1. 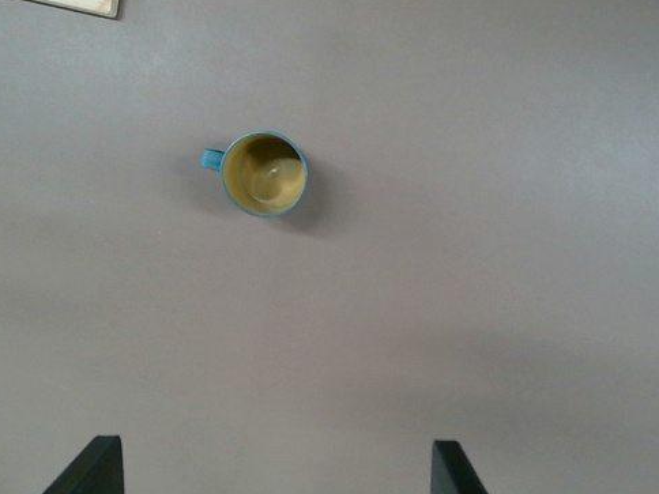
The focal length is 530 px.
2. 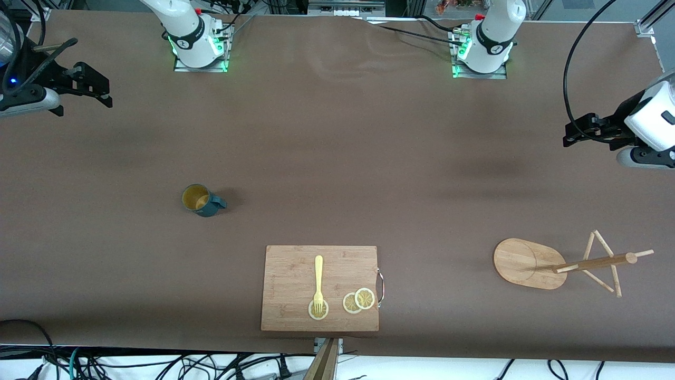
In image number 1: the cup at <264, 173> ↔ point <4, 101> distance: 30 centimeters.
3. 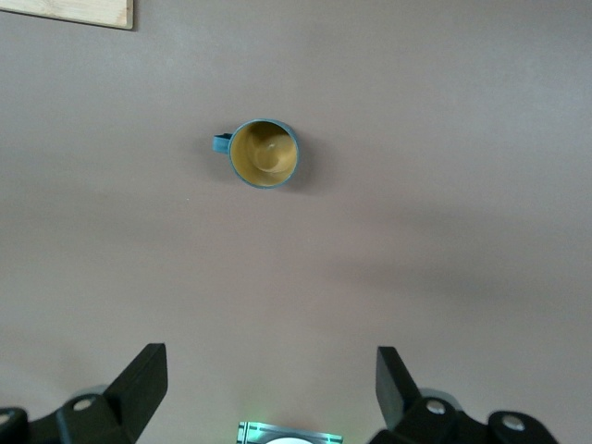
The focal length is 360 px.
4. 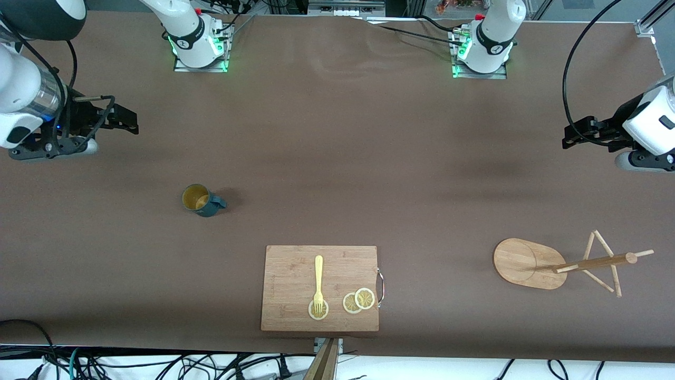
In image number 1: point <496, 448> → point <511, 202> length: 30 centimeters.
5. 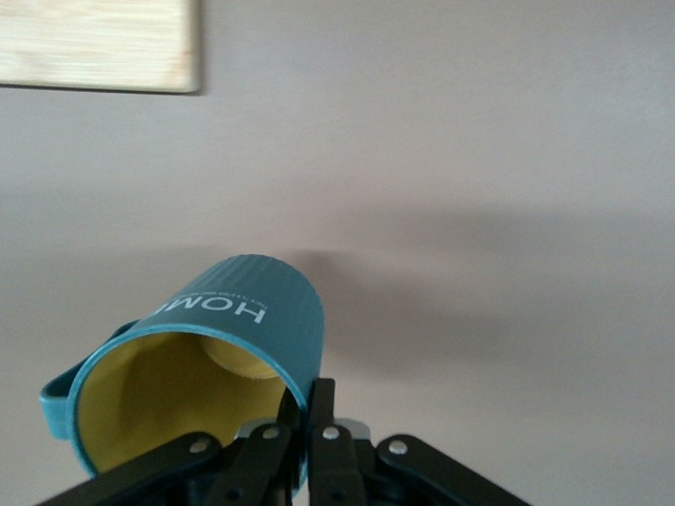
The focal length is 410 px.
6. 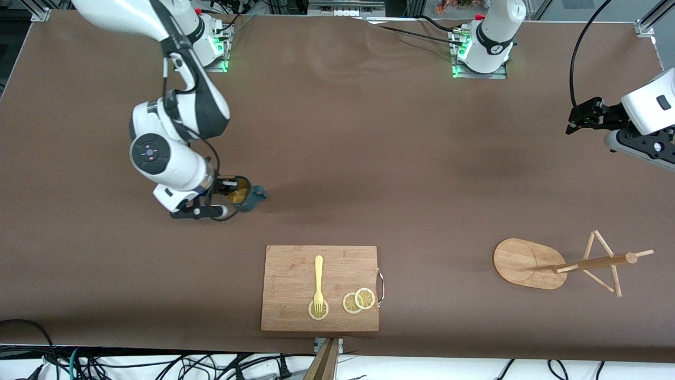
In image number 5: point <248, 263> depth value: 17 centimeters.
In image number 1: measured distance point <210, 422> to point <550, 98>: 55 centimeters.
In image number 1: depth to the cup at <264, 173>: 59 centimeters.
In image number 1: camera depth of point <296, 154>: 59 centimeters.
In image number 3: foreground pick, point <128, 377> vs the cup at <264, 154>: Point <128, 377>.
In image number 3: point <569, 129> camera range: 49 centimeters.
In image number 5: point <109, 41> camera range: 25 centimeters.
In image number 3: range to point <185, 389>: 65 centimeters.
